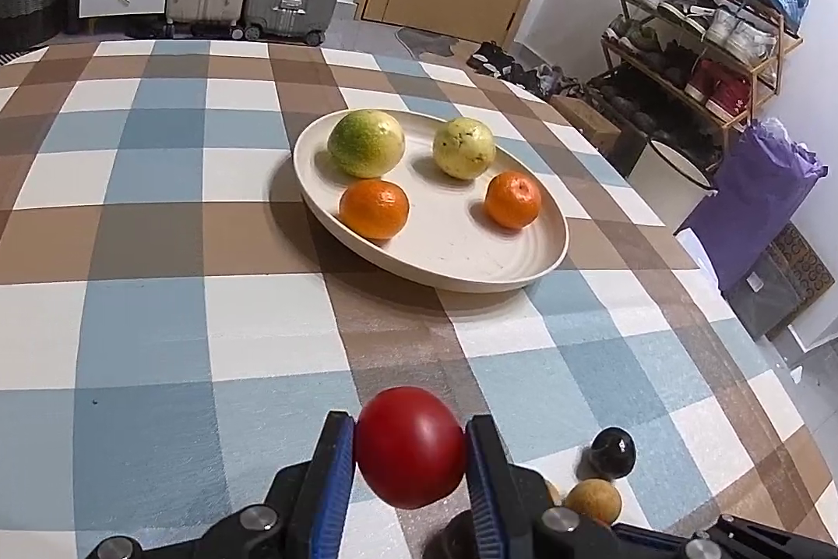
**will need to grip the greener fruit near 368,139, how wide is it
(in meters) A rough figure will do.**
0.05 meters

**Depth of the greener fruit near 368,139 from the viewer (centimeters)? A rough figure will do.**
30 centimeters

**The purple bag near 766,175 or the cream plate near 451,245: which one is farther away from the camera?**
the purple bag

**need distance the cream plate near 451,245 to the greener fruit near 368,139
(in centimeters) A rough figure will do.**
9 centimeters

